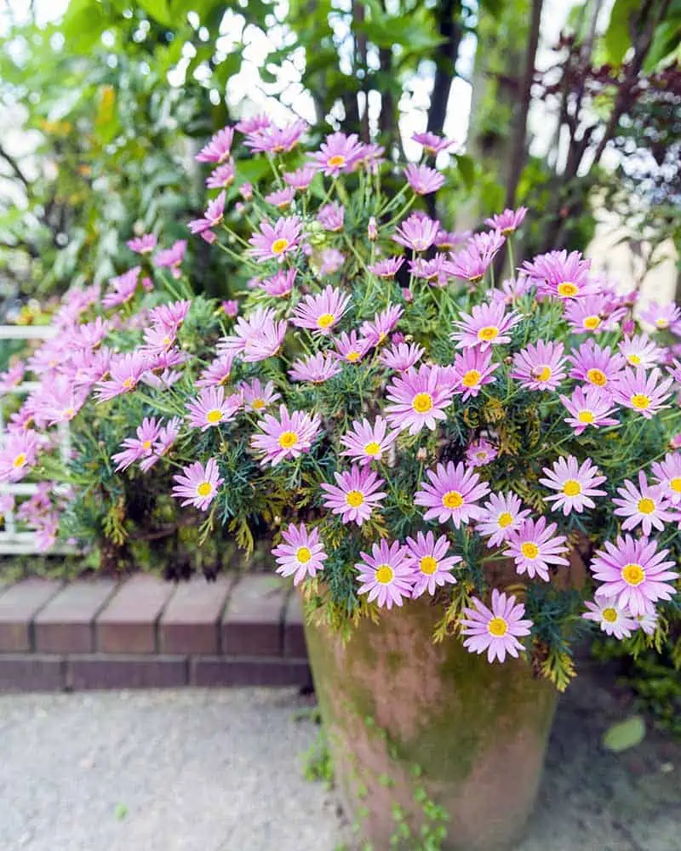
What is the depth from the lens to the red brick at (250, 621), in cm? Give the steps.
Opposite edges: (255, 575), (255, 656)
Real size parallel to the image plane ≈ 20.4 cm
Size in pixels = 656 − 575 = 81 px
Focal length ≈ 720 px
Distance from the camera = focal length × real size / size in pixels = 720 × 20.4 / 81 = 181.3 cm
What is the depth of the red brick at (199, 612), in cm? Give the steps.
Opposite edges: (195, 580), (195, 655)
Real size parallel to the image plane ≈ 18.7 cm
Size in pixels = 655 − 580 = 75 px
Distance from the camera = focal length × real size / size in pixels = 720 × 18.7 / 75 = 179.5 cm
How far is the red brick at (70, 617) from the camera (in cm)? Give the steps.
Opposite edges: (35, 649), (115, 582)
Real size parallel to the image plane ≈ 26.2 cm
Size in pixels = √((115 − 35)² + (649 − 582)²) = 104 px
Distance from the camera = focal length × real size / size in pixels = 720 × 26.2 / 104 = 181.4 cm
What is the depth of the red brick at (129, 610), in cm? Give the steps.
Opposite edges: (134, 575), (134, 654)
Real size parallel to the image plane ≈ 19.6 cm
Size in pixels = 654 − 575 = 79 px
Distance from the camera = focal length × real size / size in pixels = 720 × 19.6 / 79 = 178.6 cm
